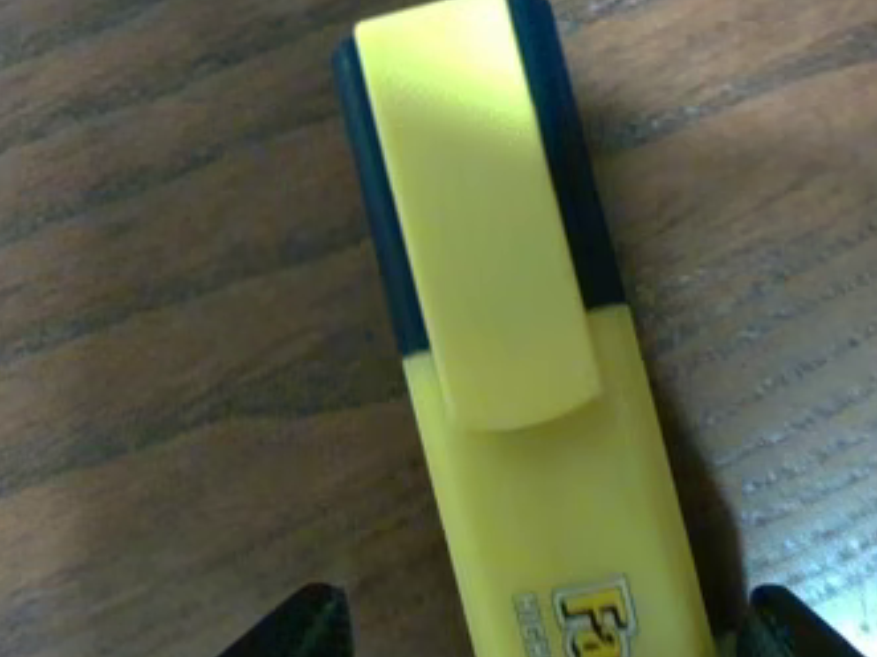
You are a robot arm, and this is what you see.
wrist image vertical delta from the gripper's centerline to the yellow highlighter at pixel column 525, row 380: Up: 1.2 inches.
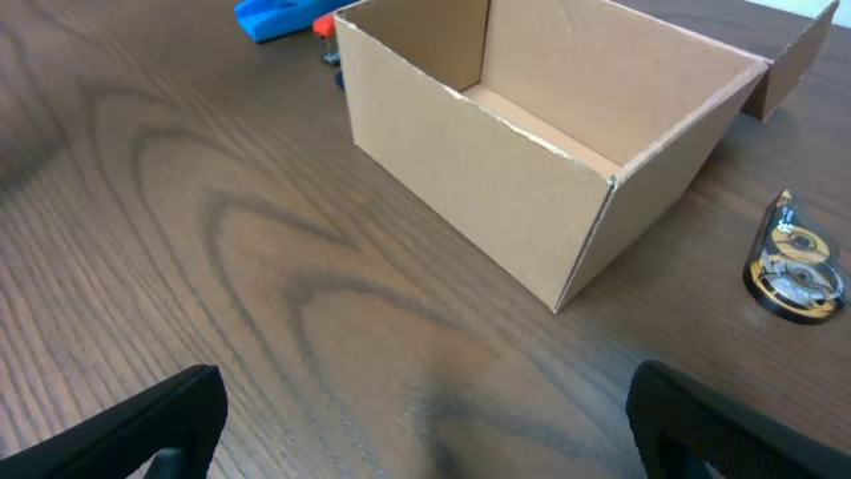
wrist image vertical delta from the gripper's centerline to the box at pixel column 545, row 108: Up: 1.0 inches.
